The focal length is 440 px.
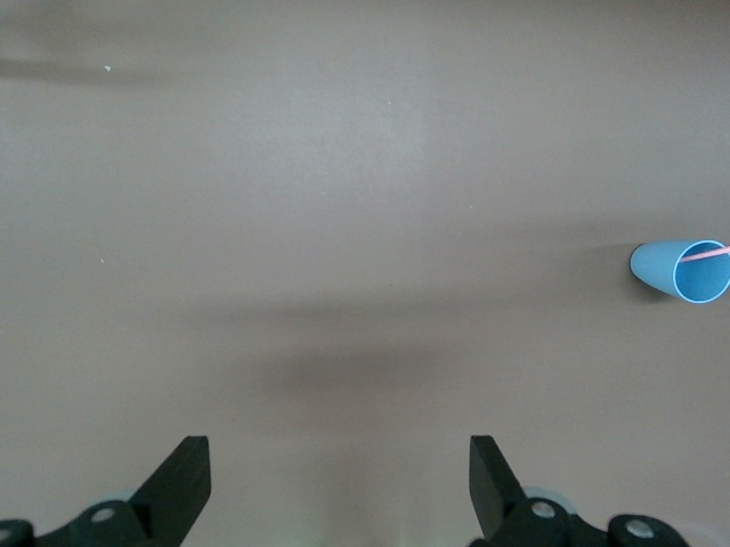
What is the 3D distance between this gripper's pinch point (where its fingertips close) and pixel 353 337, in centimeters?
46.6

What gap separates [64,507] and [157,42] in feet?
2.22

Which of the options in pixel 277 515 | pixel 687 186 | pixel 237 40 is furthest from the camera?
pixel 277 515

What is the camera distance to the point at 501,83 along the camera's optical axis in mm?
572

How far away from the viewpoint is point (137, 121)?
0.56m

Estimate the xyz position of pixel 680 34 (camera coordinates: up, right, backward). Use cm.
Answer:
(31.7, 40.5, -57.1)

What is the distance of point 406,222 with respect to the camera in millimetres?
603

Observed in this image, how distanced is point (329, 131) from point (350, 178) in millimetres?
66

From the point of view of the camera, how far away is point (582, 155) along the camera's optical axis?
59.6 cm

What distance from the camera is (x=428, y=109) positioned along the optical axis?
1.884 ft

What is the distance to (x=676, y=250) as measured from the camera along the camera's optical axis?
21.94 inches

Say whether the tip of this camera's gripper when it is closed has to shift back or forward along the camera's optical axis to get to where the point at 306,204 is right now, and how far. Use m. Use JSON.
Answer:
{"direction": "forward", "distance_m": 0.426}

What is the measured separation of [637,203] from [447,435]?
1.412 feet

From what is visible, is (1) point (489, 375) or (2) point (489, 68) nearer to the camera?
(2) point (489, 68)

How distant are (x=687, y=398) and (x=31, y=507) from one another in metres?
1.00

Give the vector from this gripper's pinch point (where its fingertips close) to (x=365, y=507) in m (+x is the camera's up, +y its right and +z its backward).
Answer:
(-0.295, 0.006, -0.520)

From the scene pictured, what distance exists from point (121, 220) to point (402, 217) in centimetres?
37.3

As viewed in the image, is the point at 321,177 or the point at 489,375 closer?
the point at 321,177

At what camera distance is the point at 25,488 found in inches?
25.61

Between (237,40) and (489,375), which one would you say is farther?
(489,375)

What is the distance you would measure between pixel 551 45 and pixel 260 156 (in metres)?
0.40

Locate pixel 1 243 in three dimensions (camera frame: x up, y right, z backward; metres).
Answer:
(0.047, -0.485, -0.580)

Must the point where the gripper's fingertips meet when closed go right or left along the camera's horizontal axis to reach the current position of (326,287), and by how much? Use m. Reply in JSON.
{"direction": "left", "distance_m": 0.048}

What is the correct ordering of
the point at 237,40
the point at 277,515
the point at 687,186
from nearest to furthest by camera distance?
the point at 237,40, the point at 687,186, the point at 277,515

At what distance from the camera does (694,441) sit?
0.69m

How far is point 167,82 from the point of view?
0.55 metres

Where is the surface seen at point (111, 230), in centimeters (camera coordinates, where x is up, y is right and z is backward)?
(6.3, -34.2, -58.4)
